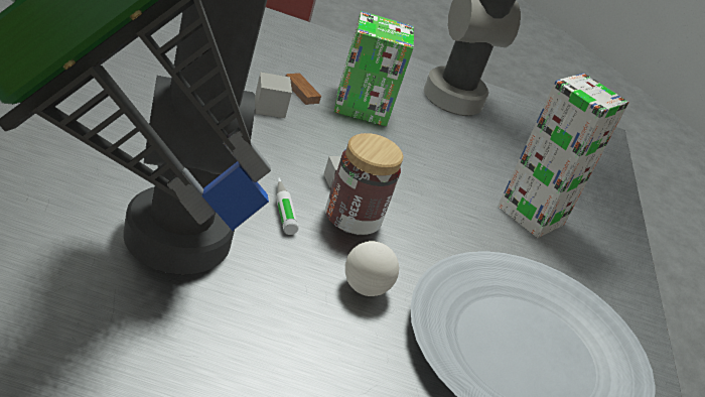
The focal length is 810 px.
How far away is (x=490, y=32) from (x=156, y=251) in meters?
0.61

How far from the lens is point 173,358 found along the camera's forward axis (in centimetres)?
72.2

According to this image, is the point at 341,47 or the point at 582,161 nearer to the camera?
the point at 582,161

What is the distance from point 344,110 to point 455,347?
1.421 ft

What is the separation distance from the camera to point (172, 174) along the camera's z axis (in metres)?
0.76

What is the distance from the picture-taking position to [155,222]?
2.626ft

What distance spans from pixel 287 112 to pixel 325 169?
0.14m

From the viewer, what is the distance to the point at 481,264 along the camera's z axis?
3.011ft

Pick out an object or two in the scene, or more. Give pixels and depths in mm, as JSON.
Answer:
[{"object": "box", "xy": [561, 153], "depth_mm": 962}, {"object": "plate", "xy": [530, 346], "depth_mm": 849}, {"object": "marker", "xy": [286, 210], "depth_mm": 904}, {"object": "block", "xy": [303, 89], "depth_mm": 1138}]

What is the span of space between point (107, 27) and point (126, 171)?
1.972ft

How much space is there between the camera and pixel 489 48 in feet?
3.90

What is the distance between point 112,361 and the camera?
27.66 inches

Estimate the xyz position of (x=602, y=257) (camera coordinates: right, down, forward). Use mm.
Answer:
(321, 76, 1025)

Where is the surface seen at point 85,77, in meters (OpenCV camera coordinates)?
(-0.113, -0.051, 0.344)

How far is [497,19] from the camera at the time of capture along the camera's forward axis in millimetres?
1149

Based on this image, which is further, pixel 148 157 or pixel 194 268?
pixel 194 268

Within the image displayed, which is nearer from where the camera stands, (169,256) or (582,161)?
(169,256)

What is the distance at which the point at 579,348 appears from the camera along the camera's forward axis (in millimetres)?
867
